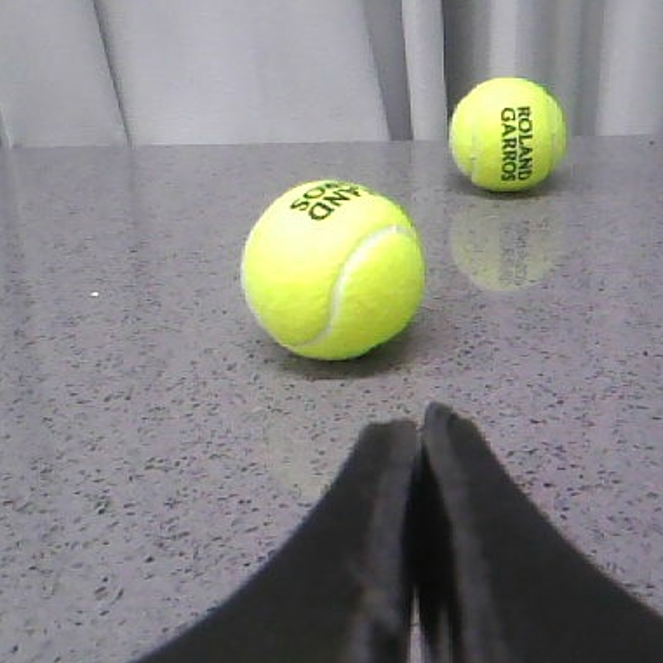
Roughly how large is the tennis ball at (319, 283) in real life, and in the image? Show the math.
True size: about 6.7 cm
Opposite edges: (269, 334), (397, 206)
Apparent size = sqrt((397 - 269)^2 + (334 - 206)^2) = 181 px
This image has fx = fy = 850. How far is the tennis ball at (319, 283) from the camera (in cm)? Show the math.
Depth = focal length * true size / apparent size = 850 * 6.7 / 181 = 31.5 cm
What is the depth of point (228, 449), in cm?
27.8
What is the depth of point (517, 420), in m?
0.287
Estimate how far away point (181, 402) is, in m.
0.305
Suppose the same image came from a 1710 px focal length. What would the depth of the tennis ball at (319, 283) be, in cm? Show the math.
Depth = focal length * true size / apparent size = 1710 * 6.7 / 181 = 63.3 cm
